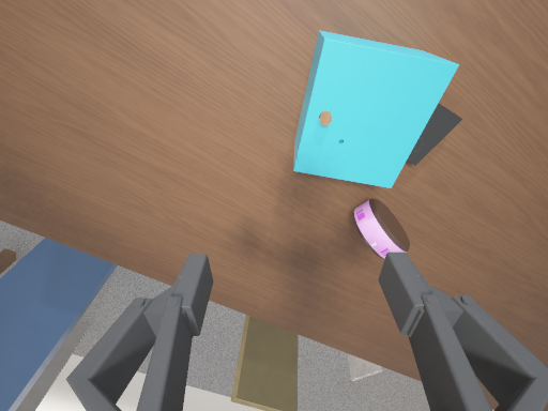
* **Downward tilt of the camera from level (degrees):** 51
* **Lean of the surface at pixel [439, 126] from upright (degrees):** 90
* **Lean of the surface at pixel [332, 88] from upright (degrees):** 90
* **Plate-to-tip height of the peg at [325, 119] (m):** 0.007
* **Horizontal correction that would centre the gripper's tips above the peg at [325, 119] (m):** 0.042
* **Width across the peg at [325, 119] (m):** 0.011
